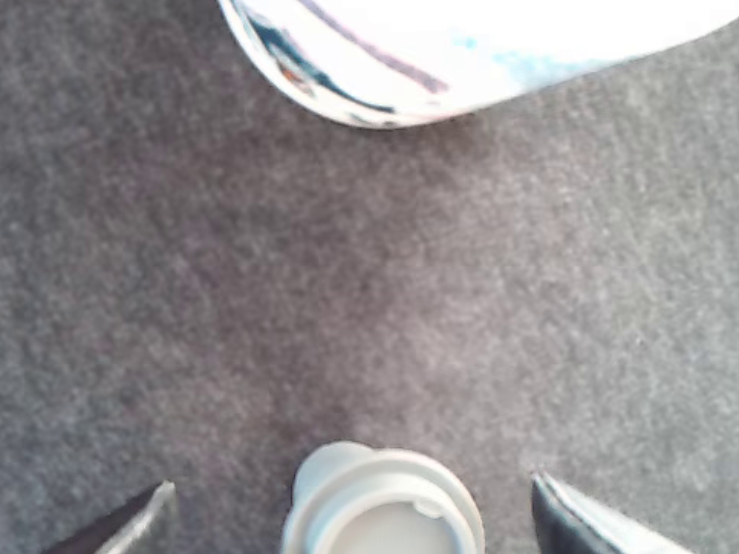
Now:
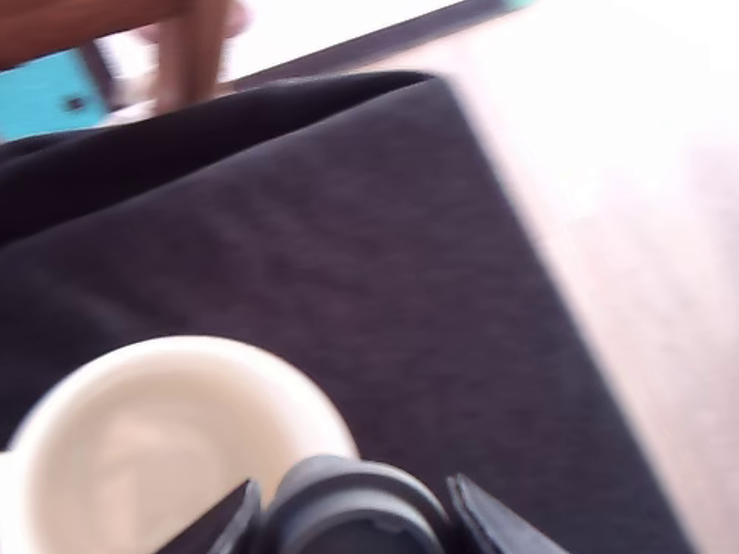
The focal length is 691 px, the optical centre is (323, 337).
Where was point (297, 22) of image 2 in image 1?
out of view
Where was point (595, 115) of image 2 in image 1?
out of view
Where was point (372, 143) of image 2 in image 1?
out of view
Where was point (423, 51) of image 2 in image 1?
out of view
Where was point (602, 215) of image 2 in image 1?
out of view
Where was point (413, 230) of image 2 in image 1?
out of view
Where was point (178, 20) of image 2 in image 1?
out of view
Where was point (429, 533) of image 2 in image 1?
moved
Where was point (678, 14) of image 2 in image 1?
out of view
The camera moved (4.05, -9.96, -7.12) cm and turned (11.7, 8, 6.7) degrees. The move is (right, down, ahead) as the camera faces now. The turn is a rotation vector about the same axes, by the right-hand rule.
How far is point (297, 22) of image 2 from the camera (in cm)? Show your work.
In image 1: out of view, so can't triangulate
Depth by eye ~ 100.5 cm
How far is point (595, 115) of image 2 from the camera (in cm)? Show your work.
In image 1: out of view, so can't triangulate
Depth by eye ~ 126.5 cm
